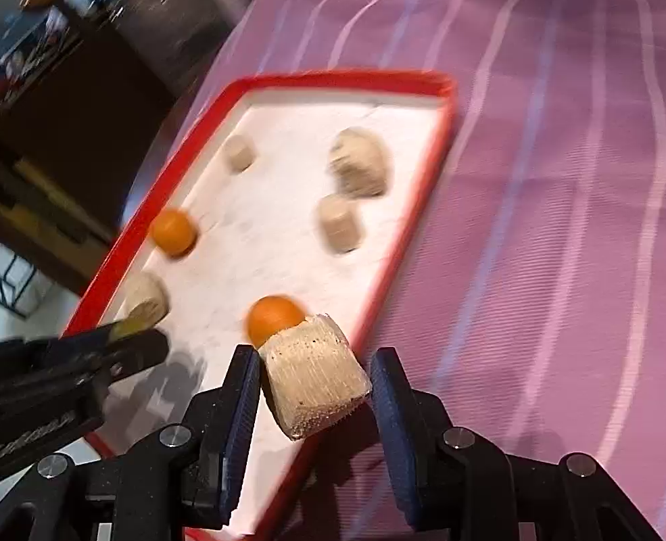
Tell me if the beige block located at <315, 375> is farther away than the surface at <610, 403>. No
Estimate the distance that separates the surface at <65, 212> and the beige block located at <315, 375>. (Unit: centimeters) Roughly 126.9 centimeters
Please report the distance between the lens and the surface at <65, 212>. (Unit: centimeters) Roughly 107.2 centimeters
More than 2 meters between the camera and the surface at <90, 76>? No
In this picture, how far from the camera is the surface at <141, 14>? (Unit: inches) Roughly 21.7 inches
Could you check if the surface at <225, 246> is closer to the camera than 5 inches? No
